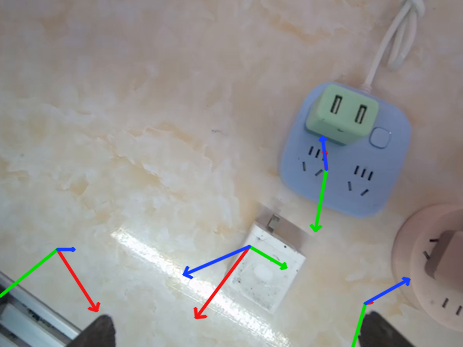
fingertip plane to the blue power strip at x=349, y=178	5.5 in
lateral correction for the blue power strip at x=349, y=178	right
